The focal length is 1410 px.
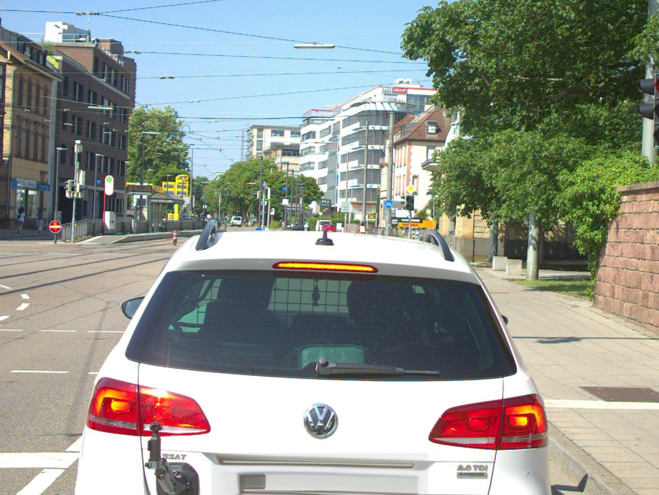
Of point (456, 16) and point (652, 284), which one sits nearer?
point (652, 284)

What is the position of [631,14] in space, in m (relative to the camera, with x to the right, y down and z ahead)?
(5.71, -4.37, 26.58)

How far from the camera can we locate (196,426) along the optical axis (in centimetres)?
459

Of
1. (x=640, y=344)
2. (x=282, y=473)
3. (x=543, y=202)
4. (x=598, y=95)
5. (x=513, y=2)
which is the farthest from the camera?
(x=543, y=202)

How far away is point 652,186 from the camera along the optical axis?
20384 mm

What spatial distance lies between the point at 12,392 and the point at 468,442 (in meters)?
7.75

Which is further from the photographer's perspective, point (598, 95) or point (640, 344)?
point (598, 95)

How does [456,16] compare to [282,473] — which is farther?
[456,16]

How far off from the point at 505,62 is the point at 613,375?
1304 cm

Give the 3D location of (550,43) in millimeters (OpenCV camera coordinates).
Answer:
(4161, -3802, 26455)

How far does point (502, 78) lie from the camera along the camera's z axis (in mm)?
30791

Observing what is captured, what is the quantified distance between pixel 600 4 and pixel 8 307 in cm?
1142

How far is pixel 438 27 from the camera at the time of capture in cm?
2874

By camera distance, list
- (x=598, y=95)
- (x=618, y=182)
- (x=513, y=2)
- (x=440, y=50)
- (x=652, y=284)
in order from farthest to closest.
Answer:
(x=598, y=95) > (x=440, y=50) > (x=513, y=2) > (x=618, y=182) > (x=652, y=284)

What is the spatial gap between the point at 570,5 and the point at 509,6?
6.18 feet

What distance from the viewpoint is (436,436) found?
14.9ft

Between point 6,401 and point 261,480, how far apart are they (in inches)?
275

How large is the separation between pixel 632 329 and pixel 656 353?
9.91ft

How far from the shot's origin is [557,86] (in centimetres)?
3008

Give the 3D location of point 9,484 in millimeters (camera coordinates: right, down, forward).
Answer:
(-1740, 1279, 7718)

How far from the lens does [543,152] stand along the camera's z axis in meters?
40.0

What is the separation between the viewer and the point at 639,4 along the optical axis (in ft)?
84.4

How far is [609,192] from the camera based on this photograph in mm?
22658
